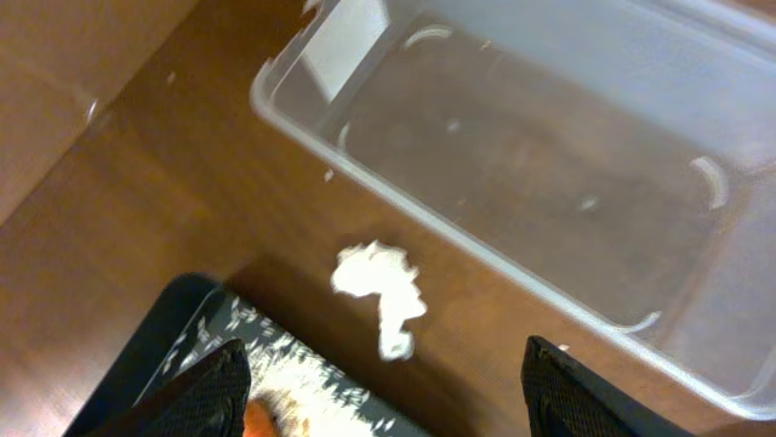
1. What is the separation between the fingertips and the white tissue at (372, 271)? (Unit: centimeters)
That's about 20 cm.
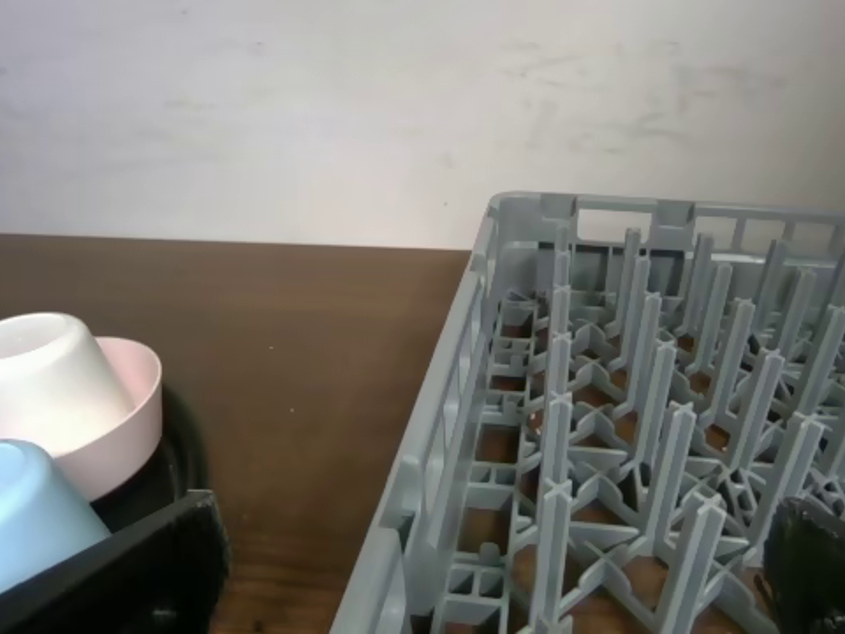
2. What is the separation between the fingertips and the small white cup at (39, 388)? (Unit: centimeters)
That's about 29 cm.
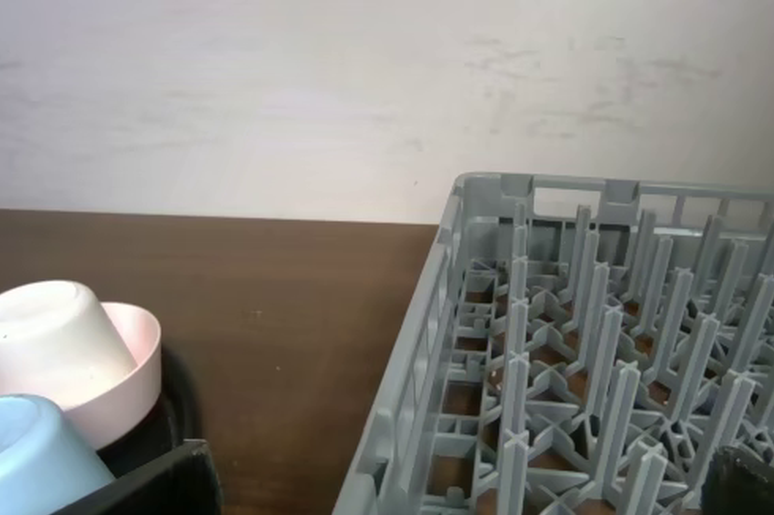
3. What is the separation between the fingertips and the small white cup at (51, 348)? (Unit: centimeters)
That's about 29 cm.
